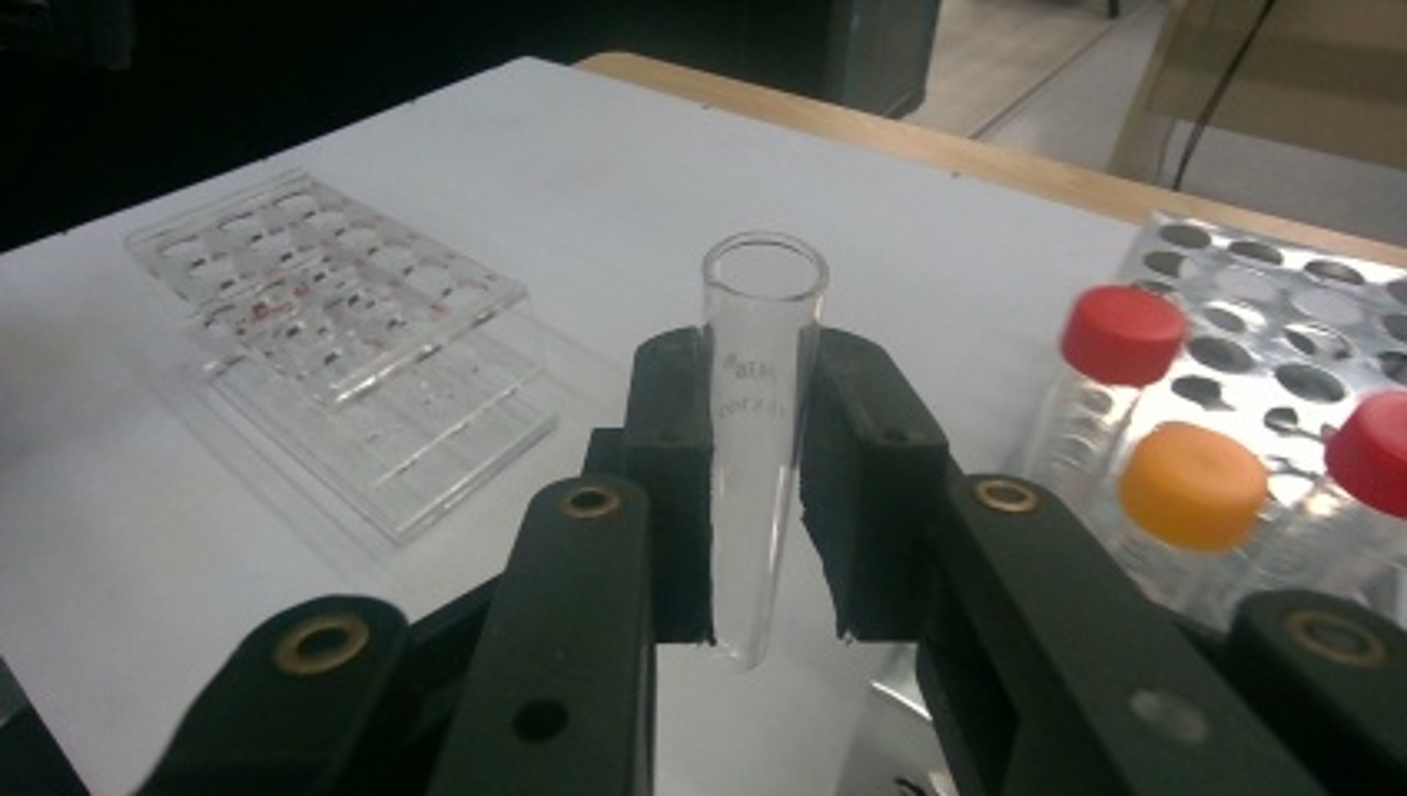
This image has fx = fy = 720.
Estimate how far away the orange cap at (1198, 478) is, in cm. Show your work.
True size ≈ 2.0 cm
Edge pixels: (1167, 540), (1219, 437)
Size in the image = √((1219 − 1167)² + (540 − 437)²) = 115 px
Distance from the camera = focal length × true size ÷ size in the image = 720 × 2.0 ÷ 115 = 12.5 cm
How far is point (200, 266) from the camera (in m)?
0.279
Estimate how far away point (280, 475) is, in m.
0.289
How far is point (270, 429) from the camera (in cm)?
30.9
